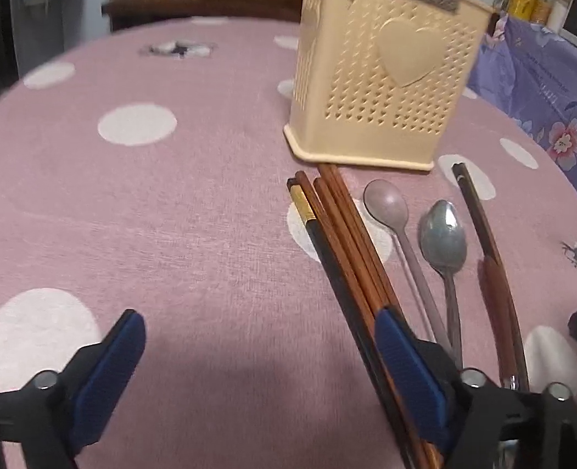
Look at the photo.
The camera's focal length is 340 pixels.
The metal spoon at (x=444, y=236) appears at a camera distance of 0.21 meters.
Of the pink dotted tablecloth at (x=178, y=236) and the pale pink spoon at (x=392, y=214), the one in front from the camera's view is the pink dotted tablecloth.
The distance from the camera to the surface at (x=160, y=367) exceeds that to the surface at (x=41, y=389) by 0.08 meters.
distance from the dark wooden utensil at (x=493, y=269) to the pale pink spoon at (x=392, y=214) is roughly 0.09 meters
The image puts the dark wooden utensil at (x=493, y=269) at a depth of 0.21 meters.
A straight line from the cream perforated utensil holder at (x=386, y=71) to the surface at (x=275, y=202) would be 0.12 meters long.
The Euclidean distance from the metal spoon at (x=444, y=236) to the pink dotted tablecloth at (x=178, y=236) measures 0.17 meters.
